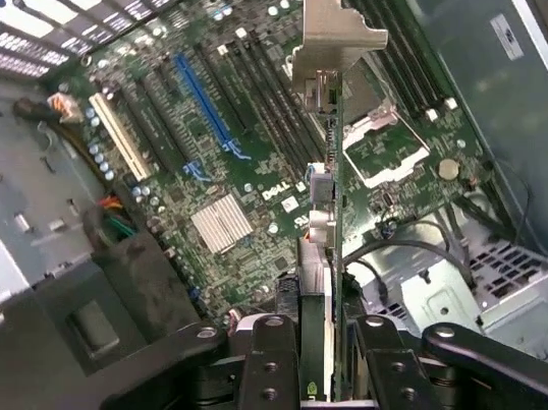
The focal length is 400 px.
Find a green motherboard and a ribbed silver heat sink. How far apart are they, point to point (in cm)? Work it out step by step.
Green motherboard: at (270, 191), depth: about 37.6 cm
Ribbed silver heat sink: at (223, 224), depth: about 37.1 cm
Offset in the image plane: about 5.2 cm
Depth offset = 37.6 - 37.1 = 0.5 cm
Distance = sqrt(offset in the image plane^2 + depth offset^2) = sqrt(5.2^2 + 0.5^2) = 5.2 cm
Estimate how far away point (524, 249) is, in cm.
36.1
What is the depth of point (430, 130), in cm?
37.6
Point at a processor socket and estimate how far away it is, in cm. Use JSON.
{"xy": [386, 140], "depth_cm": 37.5}
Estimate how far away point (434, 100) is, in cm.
36.9
